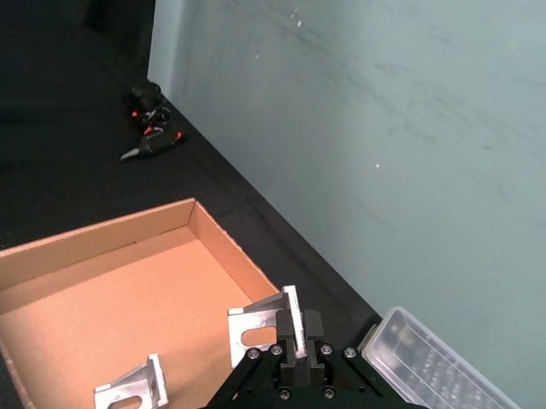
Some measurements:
Tell me if the point at [161, 18] is nearer to the camera than 50cm.
A. No
B. Yes
A
Is the point at [374, 48] nearer to the point the photo was taken from than the point at [291, 222]?
A. Yes
B. No
A
Which is nearest the camera out of the point at [151, 248] and the point at [96, 138]?
A. the point at [96, 138]
B. the point at [151, 248]
B
Which is the far one, the point at [71, 93] or the point at [409, 340]?
A. the point at [71, 93]
B. the point at [409, 340]
A
